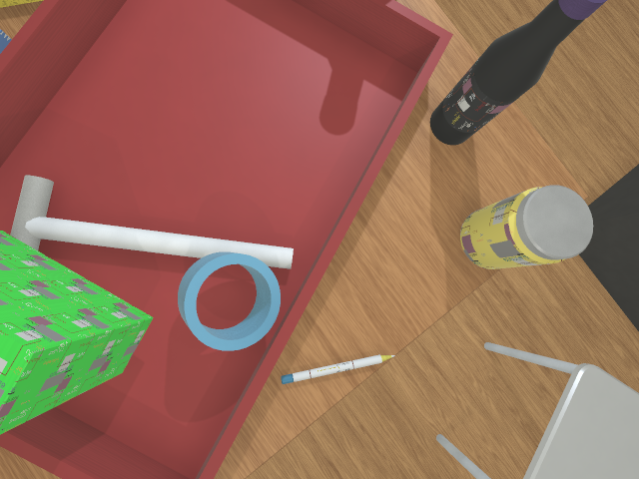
Along the camera's viewing axis, how much farther is the spot at pixel x=170, y=302 than the spot at pixel x=39, y=339?
Answer:
Approximately 0.184 meters.
Along the camera's viewing axis, how much farther is the pen at pixel x=333, y=368 than the bottle at pixel x=506, y=70?
Answer:
Approximately 0.082 meters.
Along the camera's viewing axis, how much farther is the spot at pixel x=237, y=294 than the jar at pixel x=528, y=229?
Answer:
Approximately 0.084 meters.
Let me know the depth of the spot at pixel x=154, y=258.
Answer:
0.430 meters or so.
Distance between the spot at pixel x=154, y=258 and the spot at pixel x=39, y=339 please
Answer:
It comes to 0.194 meters.
Estimate the real-world distance between the spot at pixel x=295, y=412 and the bottle at pixel x=506, y=70.
Answer:
About 0.426 meters apart.
how far away is the spot at pixel x=295, y=412 from the camera in this shot
Answer:
It's roughly 0.425 meters from the lens.
I'd like the distance from the camera to the spot at pixel x=234, y=39.
Answer:
It's about 0.479 meters away.
